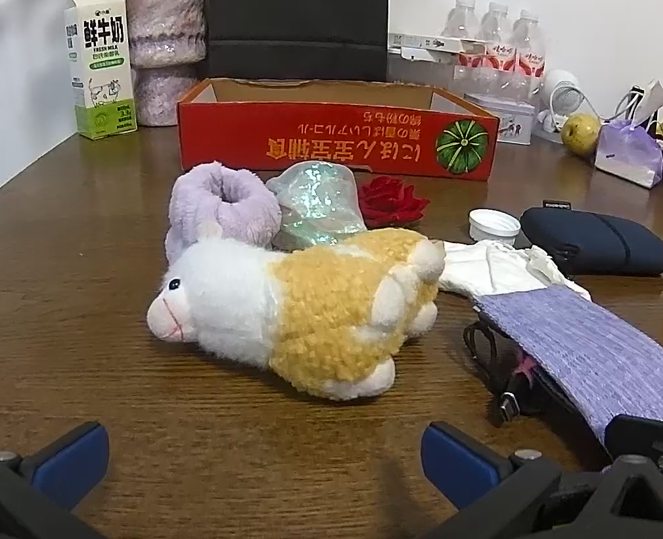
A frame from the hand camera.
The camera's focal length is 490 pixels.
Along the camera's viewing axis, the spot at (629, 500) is 0.081 m out.
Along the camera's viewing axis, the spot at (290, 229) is 0.289 m out.
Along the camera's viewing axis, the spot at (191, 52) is 0.634 m out.
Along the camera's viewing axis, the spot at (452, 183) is 0.495 m out.
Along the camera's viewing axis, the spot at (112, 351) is 0.225 m out.
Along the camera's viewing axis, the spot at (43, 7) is 0.651 m out.
